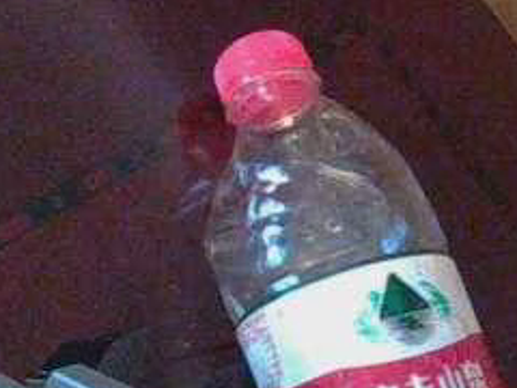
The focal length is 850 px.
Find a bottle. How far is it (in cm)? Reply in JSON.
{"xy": [341, 287], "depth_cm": 22.1}
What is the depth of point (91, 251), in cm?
24.8
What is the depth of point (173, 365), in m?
0.24
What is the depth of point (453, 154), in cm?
33.4
